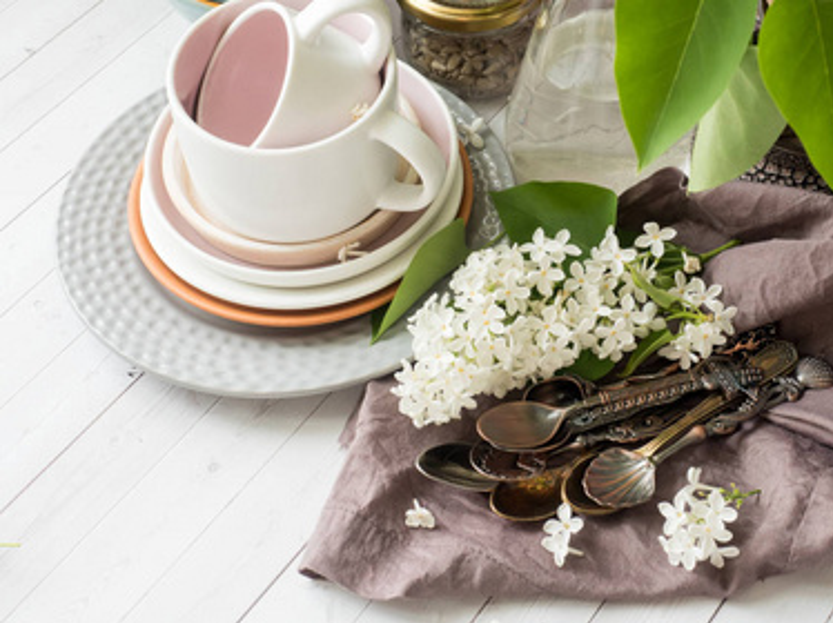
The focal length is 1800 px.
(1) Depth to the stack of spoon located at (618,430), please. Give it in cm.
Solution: Somewhere near 93.8 centimetres.
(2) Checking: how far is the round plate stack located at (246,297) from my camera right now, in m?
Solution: The camera is 0.951 metres from the round plate stack located at (246,297).
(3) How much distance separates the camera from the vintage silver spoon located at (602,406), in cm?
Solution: Roughly 93.7 centimetres from the viewpoint.
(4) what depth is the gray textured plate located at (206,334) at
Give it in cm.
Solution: Roughly 96.7 centimetres.
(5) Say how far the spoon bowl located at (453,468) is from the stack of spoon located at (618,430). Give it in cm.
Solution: My estimate is 8.8 centimetres.
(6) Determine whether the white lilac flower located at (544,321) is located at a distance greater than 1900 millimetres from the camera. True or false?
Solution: false
